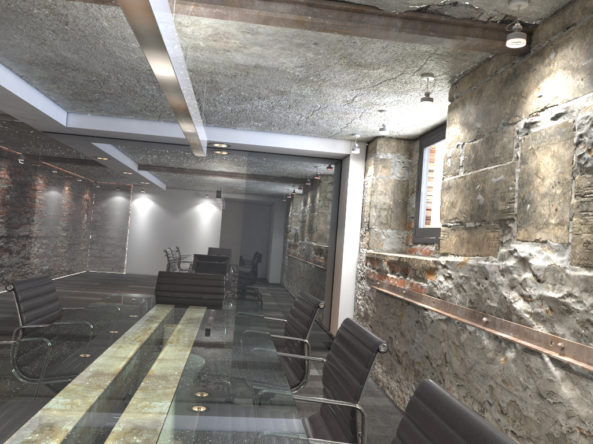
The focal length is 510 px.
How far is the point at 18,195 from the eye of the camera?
5.07m

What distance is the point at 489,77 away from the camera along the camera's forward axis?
8.67 feet

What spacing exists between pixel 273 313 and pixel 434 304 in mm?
2570

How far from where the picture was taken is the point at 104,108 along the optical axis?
4.52 meters

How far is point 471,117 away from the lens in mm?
2810

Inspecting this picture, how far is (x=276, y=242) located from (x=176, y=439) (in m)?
4.31

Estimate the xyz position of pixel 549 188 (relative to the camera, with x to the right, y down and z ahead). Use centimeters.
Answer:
(101, -14, 205)

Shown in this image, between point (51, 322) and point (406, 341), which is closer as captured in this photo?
point (51, 322)

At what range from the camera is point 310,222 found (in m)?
5.39

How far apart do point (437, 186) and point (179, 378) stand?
3.22 metres

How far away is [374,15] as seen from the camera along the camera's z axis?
7.38 ft

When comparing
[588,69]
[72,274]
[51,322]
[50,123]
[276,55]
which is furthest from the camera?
[72,274]

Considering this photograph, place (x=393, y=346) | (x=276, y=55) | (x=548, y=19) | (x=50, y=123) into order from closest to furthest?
(x=548, y=19) < (x=276, y=55) < (x=393, y=346) < (x=50, y=123)

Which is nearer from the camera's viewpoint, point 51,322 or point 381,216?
point 51,322

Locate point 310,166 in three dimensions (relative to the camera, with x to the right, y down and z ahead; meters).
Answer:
(0.14, -0.59, 5.40)

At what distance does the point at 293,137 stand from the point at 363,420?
3756 millimetres

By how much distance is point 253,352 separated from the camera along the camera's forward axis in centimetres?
187

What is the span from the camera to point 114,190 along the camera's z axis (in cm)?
519

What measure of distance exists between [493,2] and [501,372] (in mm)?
1579

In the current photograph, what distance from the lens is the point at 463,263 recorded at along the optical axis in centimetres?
275

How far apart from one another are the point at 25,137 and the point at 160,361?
4305 mm

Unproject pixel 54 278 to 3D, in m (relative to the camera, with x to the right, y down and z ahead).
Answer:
(-2.40, 0.56, 5.10)

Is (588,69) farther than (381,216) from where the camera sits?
No
